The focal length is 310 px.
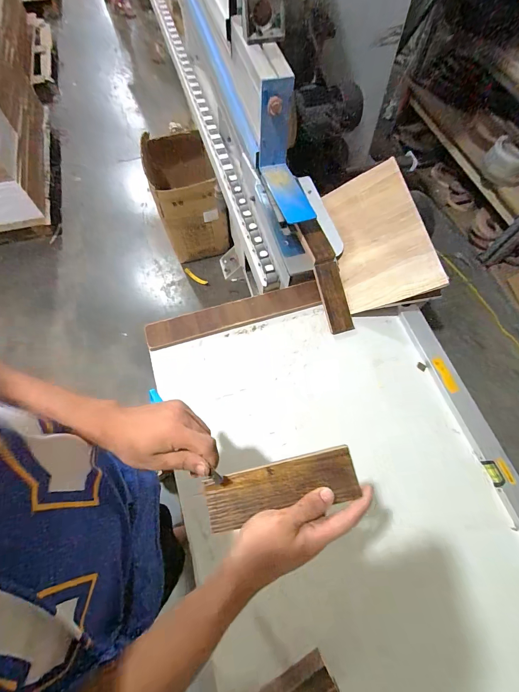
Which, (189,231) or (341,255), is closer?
(341,255)

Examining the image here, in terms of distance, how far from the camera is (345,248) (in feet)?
2.803

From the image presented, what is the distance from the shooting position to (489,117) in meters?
1.759

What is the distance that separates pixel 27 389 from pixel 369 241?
79.5 cm

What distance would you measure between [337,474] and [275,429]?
14.16 inches

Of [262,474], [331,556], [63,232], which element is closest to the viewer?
[262,474]

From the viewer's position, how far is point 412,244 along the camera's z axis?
0.757 meters

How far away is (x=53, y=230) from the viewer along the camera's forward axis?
1983mm

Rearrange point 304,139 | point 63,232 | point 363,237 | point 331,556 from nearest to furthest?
point 331,556 → point 363,237 → point 304,139 → point 63,232

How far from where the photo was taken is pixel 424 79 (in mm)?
1968

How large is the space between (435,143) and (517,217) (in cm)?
76.0

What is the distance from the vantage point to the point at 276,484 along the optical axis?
0.361m

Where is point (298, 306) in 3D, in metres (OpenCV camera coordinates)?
(0.105, -0.108, 0.835)

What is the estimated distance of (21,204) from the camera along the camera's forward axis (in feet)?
5.841

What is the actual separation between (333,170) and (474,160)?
122.3 centimetres

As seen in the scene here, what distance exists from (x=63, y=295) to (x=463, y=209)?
2573mm

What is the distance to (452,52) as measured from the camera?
1758mm

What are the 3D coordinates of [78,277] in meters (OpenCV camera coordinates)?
(-1.177, -0.445, 2.007)

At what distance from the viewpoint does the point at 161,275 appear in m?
1.919

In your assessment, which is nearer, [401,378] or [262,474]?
[262,474]

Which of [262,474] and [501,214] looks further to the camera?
[501,214]

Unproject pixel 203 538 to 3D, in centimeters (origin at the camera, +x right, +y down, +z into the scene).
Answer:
(-11.1, 37.9, 60.9)

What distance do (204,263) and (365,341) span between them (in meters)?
1.393
